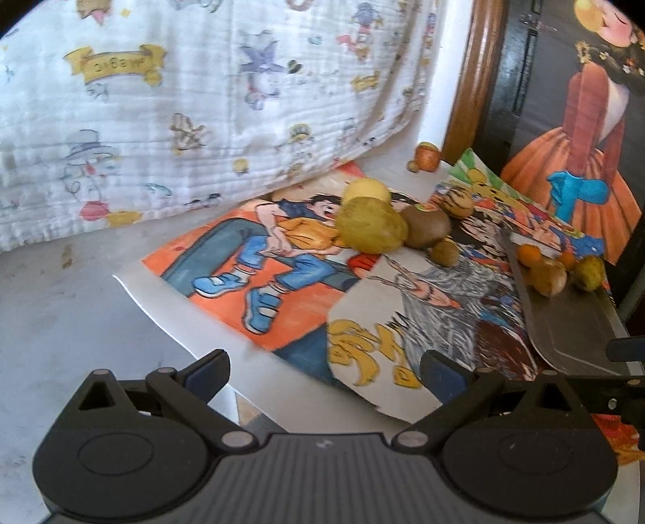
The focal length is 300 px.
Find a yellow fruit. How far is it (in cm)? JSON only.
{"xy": [368, 224], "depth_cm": 25.7}
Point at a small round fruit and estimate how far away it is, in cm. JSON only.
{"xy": [444, 253], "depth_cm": 28.8}
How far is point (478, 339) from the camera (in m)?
0.206
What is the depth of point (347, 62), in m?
0.280
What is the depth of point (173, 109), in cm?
16.8
